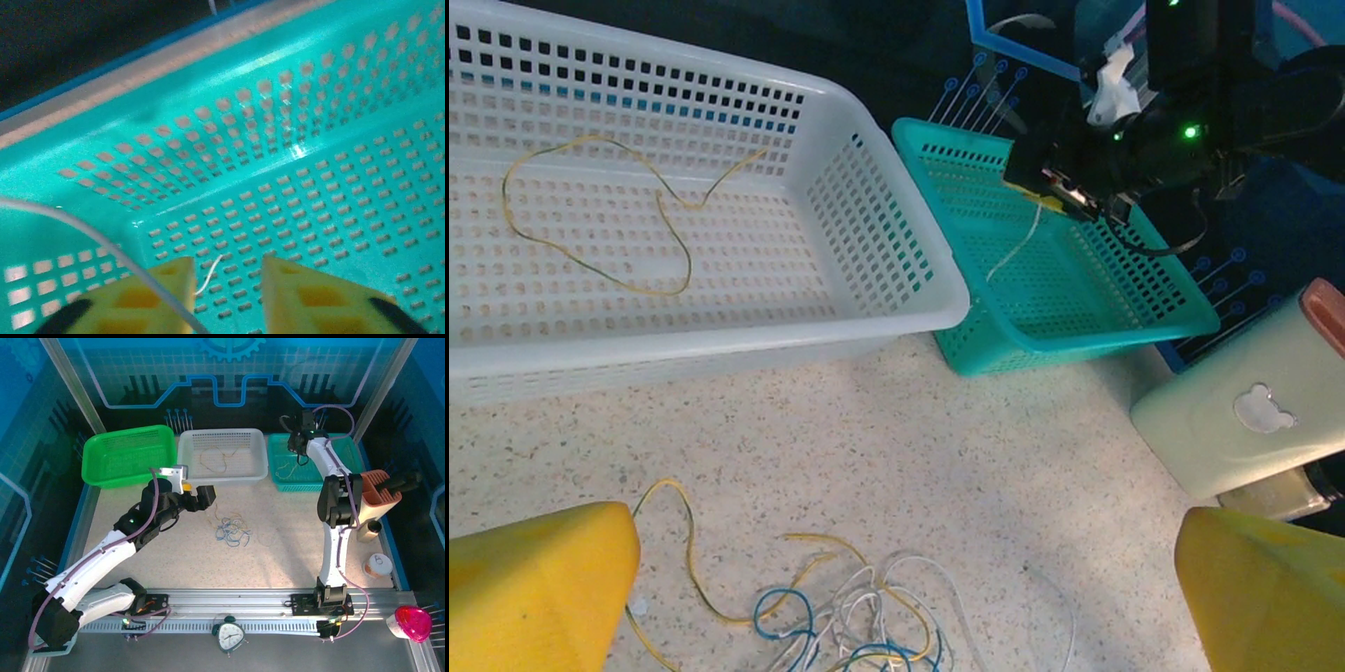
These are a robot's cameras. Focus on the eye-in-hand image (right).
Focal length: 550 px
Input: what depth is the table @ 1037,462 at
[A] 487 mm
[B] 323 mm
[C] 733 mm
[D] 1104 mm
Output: [A] 487 mm
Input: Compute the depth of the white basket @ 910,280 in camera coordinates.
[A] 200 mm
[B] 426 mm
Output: [B] 426 mm
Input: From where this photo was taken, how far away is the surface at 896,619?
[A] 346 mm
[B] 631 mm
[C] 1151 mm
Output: [A] 346 mm
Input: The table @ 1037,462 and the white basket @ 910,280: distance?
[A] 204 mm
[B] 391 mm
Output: [A] 204 mm
